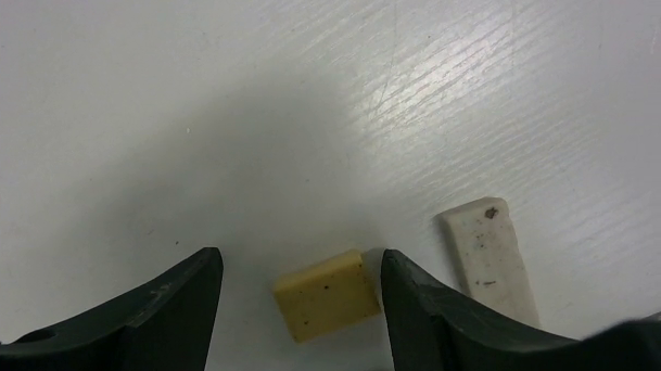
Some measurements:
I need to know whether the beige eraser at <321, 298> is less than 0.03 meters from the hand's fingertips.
Yes

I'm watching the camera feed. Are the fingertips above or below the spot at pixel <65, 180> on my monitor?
Below

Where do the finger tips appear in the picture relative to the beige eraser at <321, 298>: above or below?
Above

